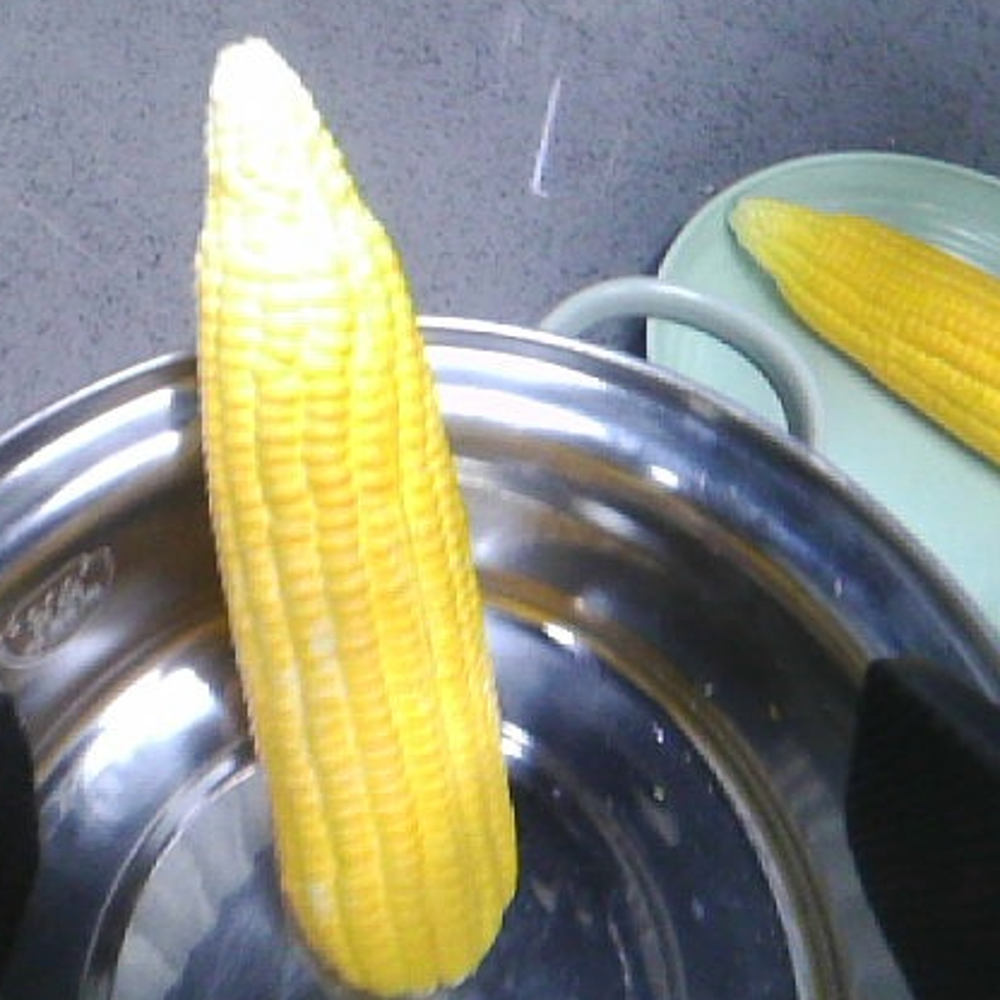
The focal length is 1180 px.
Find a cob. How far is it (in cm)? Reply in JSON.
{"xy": [332, 481], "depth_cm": 20.8}
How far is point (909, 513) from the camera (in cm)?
39.3
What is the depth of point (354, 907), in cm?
23.1
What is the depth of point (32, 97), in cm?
45.1
